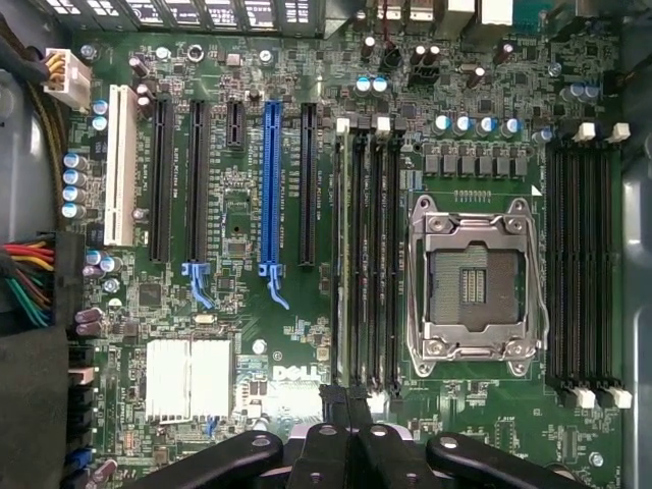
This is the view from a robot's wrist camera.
Question: Tell me how far into the scene the spot at pixel (228,46) sits, measured from the camera.
a. 48.4 centimetres
b. 23.1 centimetres
Answer: b. 23.1 centimetres

Question: What distance separates the spot at pixel (322,362) from the camera?
a. 22.7 centimetres
b. 12.8 centimetres
Answer: a. 22.7 centimetres

Question: How far is the spot at pixel (219,339) from where the picture was taken?
a. 22.5 centimetres
b. 33.9 centimetres
Answer: a. 22.5 centimetres

Question: I need to know: is the spot at pixel (538,118) over 10 centimetres from the camera?
a. No
b. Yes
Answer: b. Yes

